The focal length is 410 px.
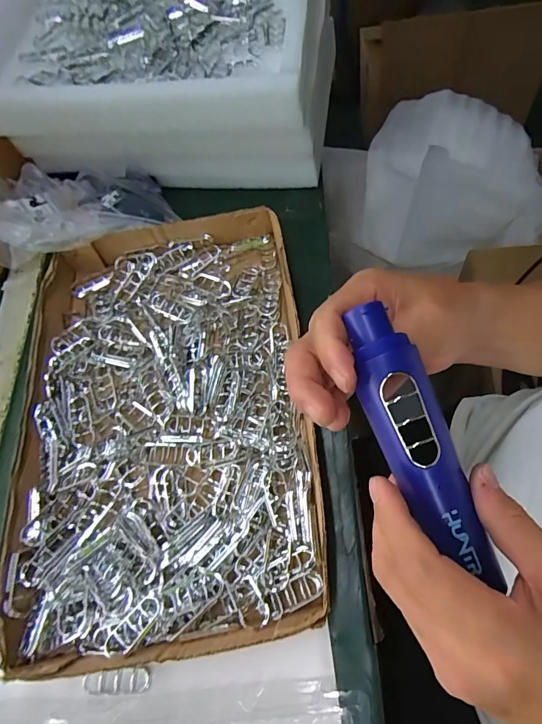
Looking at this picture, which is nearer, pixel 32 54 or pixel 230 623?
pixel 230 623

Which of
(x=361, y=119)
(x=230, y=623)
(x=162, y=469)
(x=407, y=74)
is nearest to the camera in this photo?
(x=230, y=623)

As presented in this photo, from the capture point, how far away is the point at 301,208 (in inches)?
22.29

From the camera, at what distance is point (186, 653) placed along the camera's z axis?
0.292 meters

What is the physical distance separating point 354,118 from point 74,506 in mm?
1851

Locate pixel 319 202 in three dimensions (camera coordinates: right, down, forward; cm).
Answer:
(7.2, -20.2, 54.7)

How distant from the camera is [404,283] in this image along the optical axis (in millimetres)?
243

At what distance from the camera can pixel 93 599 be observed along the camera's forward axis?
33.5cm

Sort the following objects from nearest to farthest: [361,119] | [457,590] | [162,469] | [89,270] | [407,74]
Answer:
1. [457,590]
2. [162,469]
3. [89,270]
4. [407,74]
5. [361,119]

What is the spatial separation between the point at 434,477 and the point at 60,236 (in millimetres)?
463

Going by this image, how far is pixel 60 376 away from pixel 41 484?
10.9 cm

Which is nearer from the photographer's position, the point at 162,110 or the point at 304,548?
the point at 304,548

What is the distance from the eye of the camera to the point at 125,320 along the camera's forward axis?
0.474 metres

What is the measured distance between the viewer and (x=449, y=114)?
1.022 meters

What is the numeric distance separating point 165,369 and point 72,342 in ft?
0.386

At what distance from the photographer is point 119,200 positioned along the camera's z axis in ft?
1.786

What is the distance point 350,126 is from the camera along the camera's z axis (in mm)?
1749

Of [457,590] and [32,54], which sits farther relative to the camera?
[32,54]

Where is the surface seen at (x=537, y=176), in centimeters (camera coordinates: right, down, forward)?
(65.4, -44.4, 92.9)

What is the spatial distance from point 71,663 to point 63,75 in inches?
22.25

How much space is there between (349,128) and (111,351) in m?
1.672

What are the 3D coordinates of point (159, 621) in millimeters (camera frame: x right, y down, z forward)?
(-83, 204, 317)

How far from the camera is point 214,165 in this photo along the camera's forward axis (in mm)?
546
